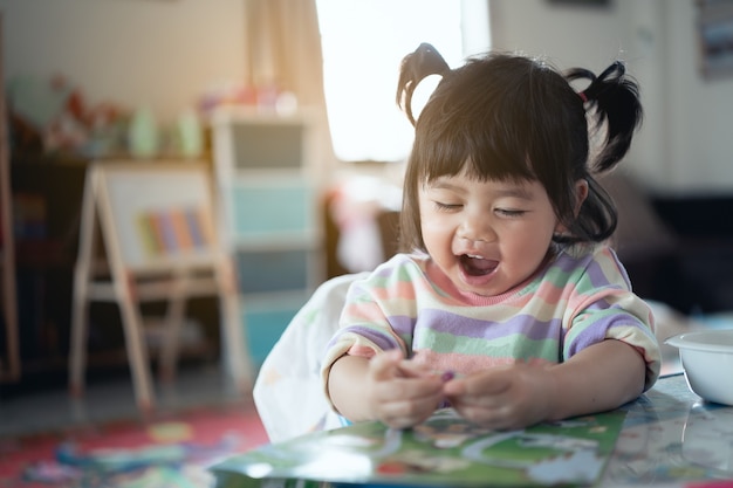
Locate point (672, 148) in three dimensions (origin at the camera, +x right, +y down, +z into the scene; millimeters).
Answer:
(2030, -636, 5598)

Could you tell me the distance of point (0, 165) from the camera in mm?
3406

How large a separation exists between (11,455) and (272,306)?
161 centimetres

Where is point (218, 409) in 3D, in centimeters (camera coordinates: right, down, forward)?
(-56, 62, 317)

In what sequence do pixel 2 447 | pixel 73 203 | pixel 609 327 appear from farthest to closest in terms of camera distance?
pixel 73 203
pixel 2 447
pixel 609 327

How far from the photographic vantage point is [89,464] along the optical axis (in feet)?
8.07

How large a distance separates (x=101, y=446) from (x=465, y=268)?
2227mm

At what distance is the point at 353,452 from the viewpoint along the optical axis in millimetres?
532

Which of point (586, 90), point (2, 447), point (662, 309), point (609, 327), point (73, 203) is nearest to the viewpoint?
point (609, 327)

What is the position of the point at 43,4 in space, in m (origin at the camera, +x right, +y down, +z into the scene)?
(-1.50, -1.11, 3.92)

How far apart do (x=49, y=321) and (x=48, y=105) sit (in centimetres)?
98

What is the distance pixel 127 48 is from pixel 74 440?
2099 mm

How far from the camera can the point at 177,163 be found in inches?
149

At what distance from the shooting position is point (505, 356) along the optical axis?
75 cm

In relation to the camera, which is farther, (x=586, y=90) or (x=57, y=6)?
(x=57, y=6)

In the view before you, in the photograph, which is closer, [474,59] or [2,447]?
[474,59]

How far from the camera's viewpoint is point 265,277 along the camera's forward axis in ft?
13.5

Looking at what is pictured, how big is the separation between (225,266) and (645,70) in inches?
129

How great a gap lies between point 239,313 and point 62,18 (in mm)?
1614

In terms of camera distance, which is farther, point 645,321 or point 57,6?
point 57,6

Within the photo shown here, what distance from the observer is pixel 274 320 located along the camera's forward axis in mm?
4012

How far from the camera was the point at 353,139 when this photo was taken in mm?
4816

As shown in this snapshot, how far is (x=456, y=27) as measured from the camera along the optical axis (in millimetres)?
5176
